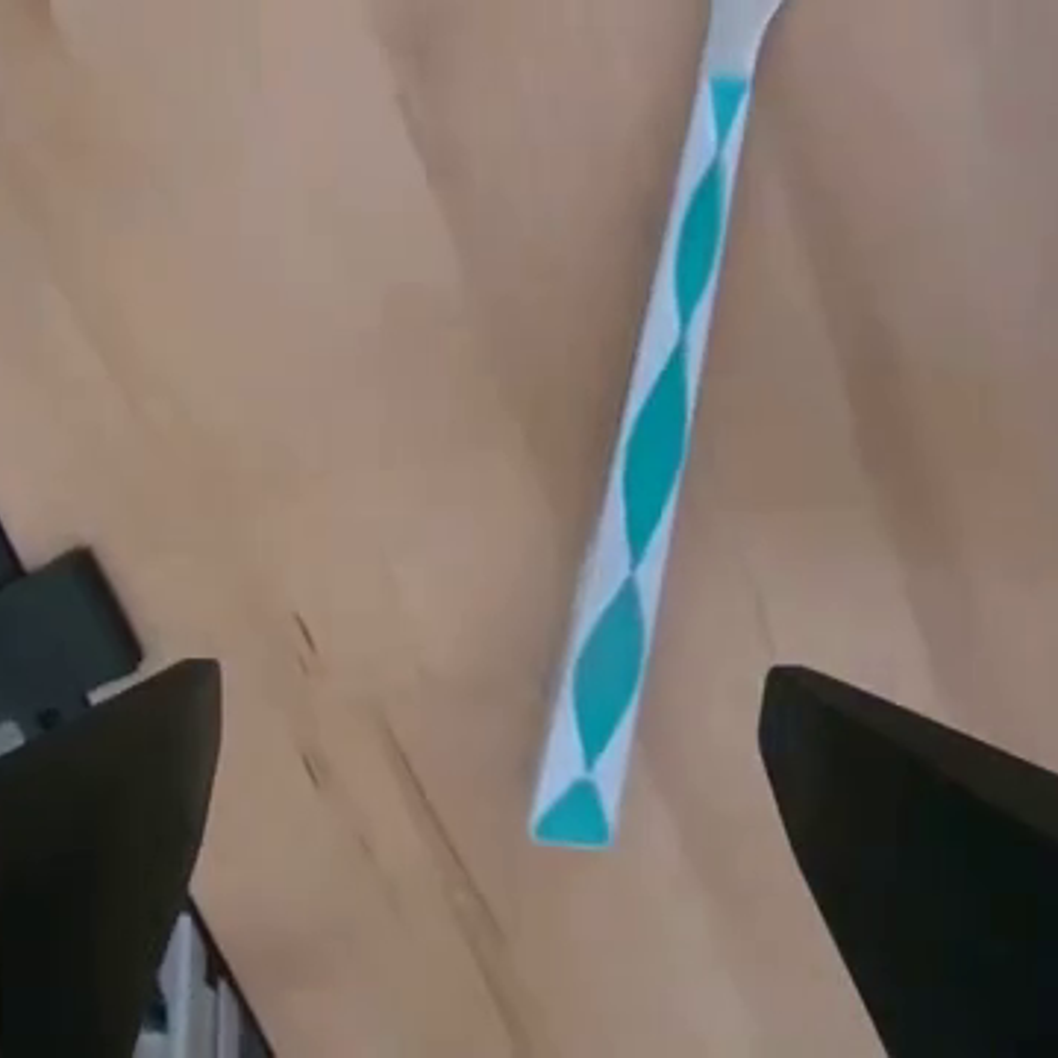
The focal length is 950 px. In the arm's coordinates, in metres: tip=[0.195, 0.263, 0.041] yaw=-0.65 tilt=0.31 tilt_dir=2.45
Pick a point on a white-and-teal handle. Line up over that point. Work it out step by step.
White-and-teal handle: at (618, 586)
Where the gripper would land: (574, 560)
Error right in the picture ≈ 0.008 m
Error up in the picture ≈ 0.000 m
Picture right, in the arm's axes = (cos(yaw), sin(yaw)) = (cos(-0.65), sin(-0.65)) = (0.796, -0.605)
Picture up, in the arm's axes = (-sin(yaw), cos(yaw)) = (0.605, 0.796)
Move = error right * picture right + error up * picture up = 0.008 * (0.796, -0.605) + 0.000 * (0.605, 0.796) = (0.006, -0.005) m
New position = tip + move = (0.195, 0.263) + (0.006, -0.005) = (0.201, 0.258) m
Length of the move = sqrt(0.006^2 + (-0.005)^2) = 0.008 m
Lined up already (within 0.02 m)? 0.008 < 0.02, so yes
